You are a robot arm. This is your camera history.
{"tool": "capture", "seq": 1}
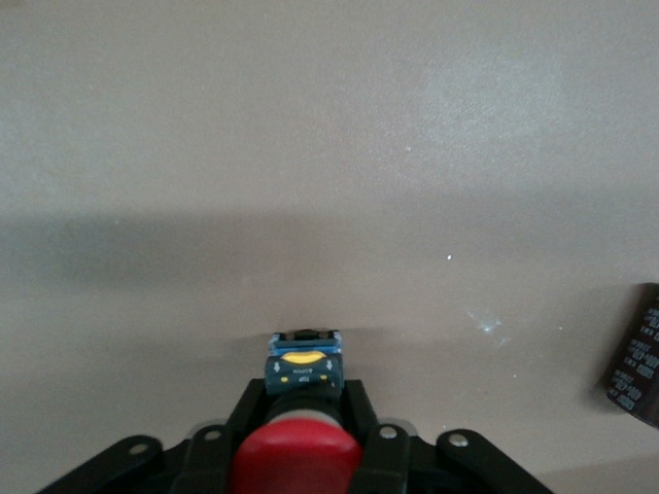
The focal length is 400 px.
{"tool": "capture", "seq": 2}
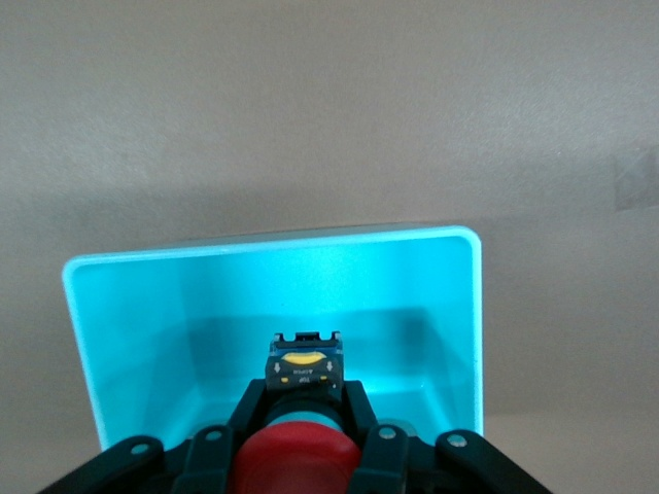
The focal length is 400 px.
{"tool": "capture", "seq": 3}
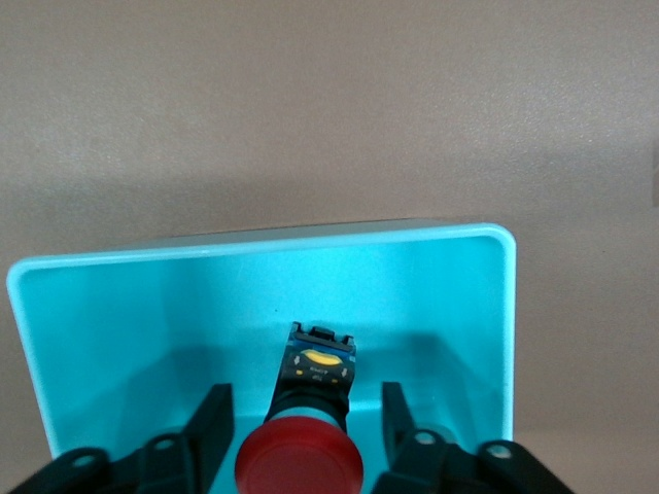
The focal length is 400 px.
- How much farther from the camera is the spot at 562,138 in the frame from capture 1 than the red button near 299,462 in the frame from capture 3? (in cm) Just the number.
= 6.0
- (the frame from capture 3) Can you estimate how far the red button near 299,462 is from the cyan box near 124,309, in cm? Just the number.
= 9.4
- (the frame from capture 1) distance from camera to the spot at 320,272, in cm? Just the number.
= 17.2
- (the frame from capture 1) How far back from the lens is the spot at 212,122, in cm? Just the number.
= 15.8
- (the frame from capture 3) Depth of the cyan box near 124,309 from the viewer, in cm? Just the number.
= 15.7
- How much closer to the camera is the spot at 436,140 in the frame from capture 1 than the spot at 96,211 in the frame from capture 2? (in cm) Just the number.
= 3.6
